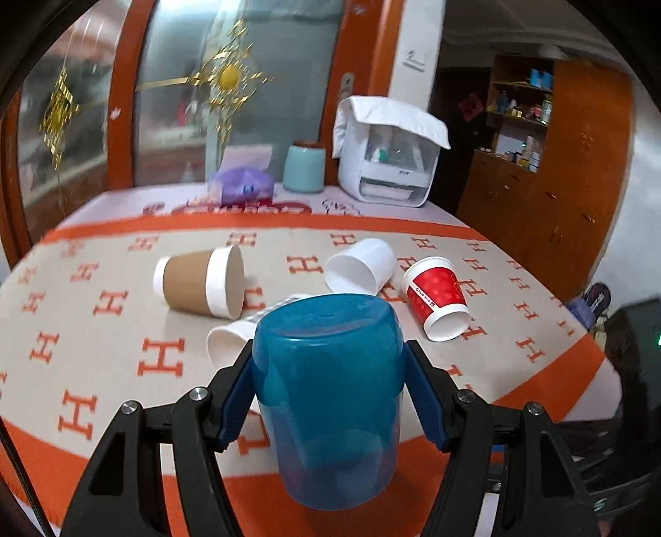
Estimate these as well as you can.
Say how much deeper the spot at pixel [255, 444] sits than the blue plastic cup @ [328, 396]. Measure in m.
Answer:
0.070 m
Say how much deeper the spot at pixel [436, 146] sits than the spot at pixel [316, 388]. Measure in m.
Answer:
0.530 m
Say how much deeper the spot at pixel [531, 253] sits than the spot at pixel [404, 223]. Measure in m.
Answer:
0.835 m
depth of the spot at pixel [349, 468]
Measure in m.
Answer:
0.084 m
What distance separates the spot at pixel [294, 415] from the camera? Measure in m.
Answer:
0.080 m
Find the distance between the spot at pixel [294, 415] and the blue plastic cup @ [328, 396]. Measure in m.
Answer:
0.015 m
